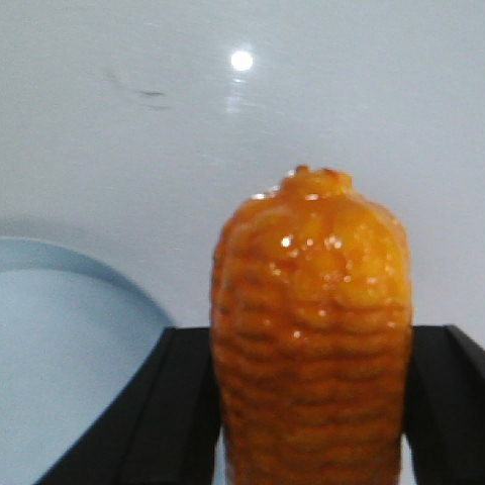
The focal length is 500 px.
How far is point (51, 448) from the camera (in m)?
0.218
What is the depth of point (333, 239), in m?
0.092
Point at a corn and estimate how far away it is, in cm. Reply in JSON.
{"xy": [312, 308], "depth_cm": 8.9}
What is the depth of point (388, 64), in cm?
24.7
